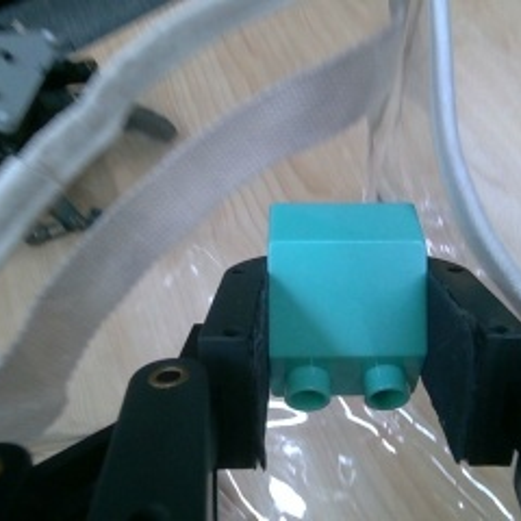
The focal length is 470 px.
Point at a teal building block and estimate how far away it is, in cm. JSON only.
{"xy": [346, 263], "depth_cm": 9.6}
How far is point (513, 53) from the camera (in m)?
0.316
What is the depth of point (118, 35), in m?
0.380
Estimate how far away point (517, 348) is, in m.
0.071
